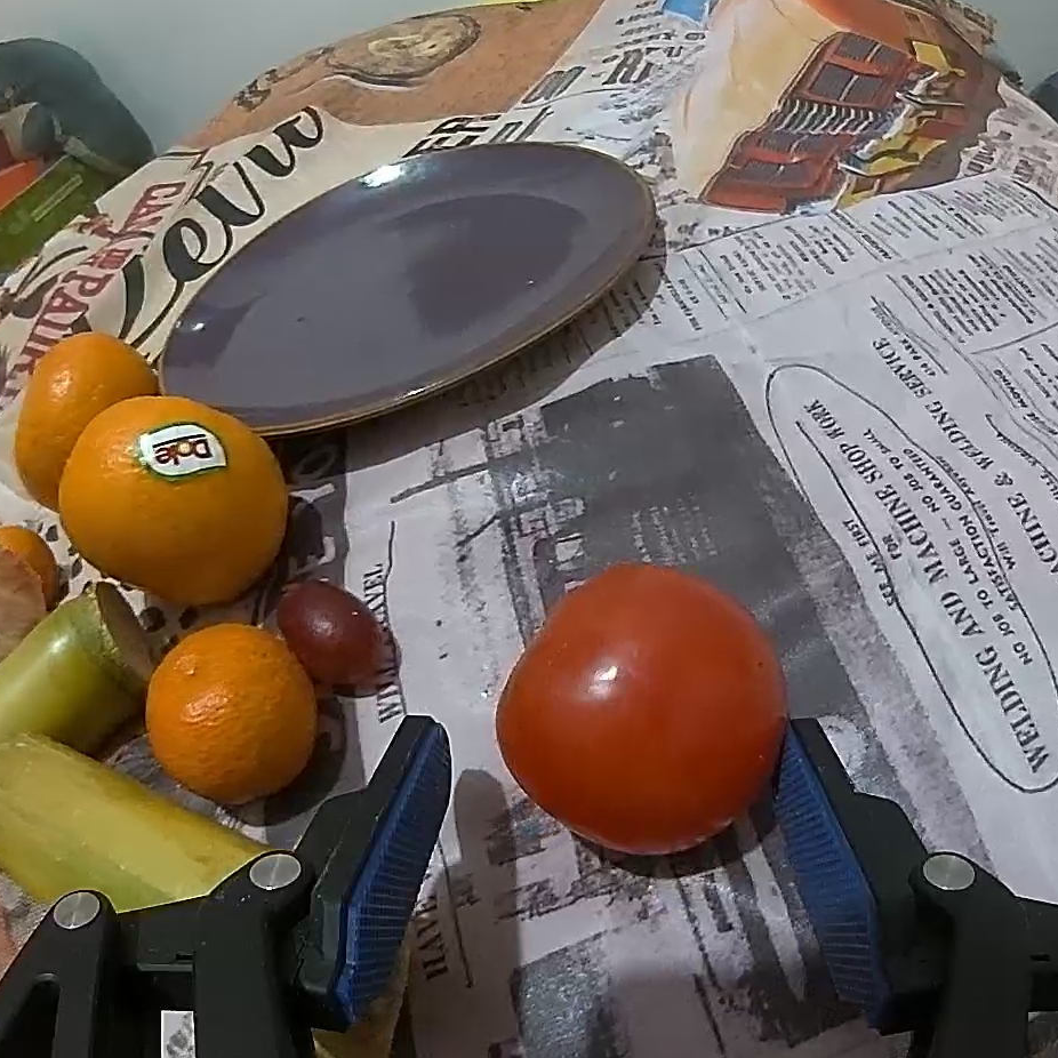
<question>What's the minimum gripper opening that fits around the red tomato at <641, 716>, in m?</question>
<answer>0.042 metres.</answer>
